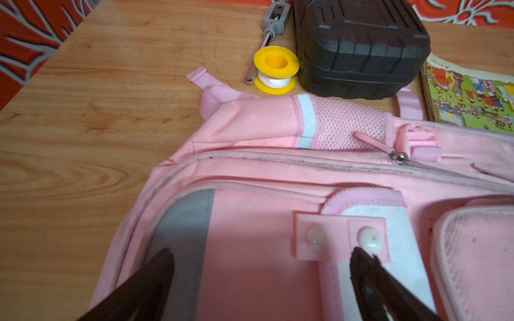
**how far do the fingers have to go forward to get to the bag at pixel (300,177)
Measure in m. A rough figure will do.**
0.05 m

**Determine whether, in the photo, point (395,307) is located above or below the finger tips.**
below

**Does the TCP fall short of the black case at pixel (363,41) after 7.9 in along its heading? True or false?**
false

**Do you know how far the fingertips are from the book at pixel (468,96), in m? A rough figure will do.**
0.35 m

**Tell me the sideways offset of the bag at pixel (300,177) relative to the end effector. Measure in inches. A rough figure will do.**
right: 1 in

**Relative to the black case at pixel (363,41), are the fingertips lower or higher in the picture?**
lower

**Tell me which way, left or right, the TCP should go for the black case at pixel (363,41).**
right

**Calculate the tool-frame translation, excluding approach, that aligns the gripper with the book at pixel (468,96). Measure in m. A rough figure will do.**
right: 0.29 m, up: 0.04 m

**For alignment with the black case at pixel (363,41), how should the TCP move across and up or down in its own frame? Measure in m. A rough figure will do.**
right: 0.11 m, up: 0.10 m

